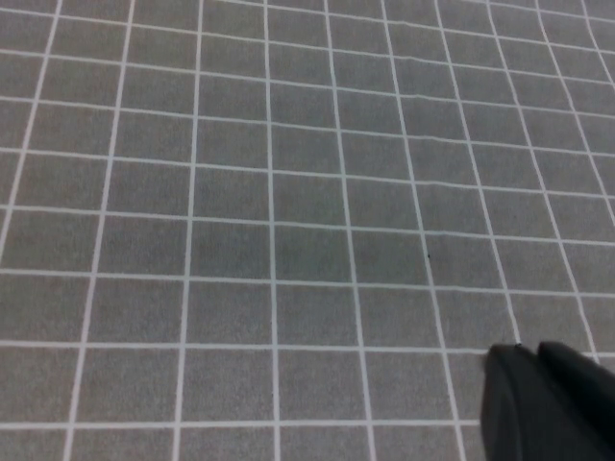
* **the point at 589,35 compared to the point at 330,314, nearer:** point at 330,314
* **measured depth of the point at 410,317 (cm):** 29.9
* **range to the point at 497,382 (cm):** 10.4
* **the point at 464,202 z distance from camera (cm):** 35.0
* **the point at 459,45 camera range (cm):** 42.5
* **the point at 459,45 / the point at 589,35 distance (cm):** 11.2
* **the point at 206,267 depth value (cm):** 28.7
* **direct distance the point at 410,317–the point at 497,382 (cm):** 19.7
